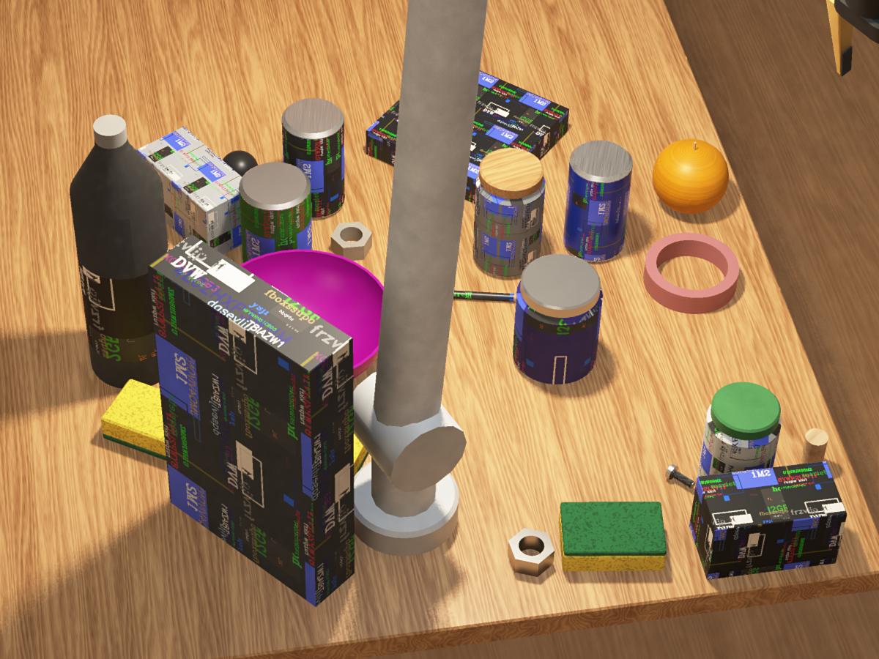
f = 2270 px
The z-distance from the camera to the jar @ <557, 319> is 2.2 meters.
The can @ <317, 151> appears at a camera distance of 2.4 meters.
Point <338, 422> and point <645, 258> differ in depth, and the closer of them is point <338, 422>.
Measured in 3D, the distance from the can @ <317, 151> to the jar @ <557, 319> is 0.3 meters.
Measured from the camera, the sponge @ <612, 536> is 2.1 meters away.
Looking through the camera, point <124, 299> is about 2.2 meters away.
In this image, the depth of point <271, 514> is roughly 2.1 meters.
